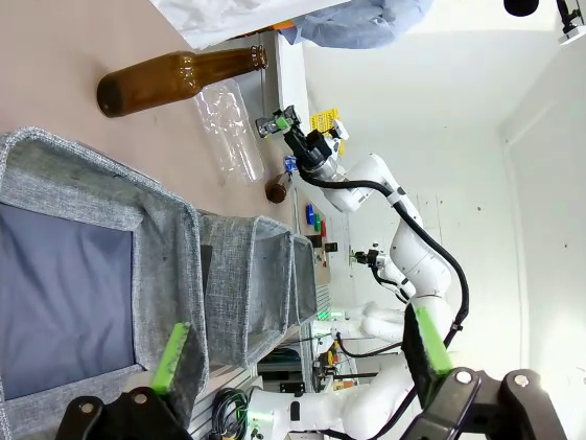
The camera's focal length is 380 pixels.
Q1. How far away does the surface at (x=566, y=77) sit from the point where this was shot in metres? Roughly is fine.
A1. about 1.9 m

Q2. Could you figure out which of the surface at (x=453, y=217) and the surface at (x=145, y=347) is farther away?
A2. the surface at (x=453, y=217)

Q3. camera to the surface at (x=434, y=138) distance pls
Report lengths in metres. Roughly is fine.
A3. about 3.5 m

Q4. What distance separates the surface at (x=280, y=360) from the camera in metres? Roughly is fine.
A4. about 2.2 m

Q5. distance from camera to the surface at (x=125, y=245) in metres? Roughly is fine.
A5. about 0.4 m

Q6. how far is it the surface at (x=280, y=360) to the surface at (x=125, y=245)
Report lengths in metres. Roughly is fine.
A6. about 2.0 m

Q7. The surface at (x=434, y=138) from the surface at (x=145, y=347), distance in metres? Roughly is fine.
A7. about 3.6 m

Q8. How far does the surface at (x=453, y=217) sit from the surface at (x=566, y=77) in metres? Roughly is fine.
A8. about 1.8 m

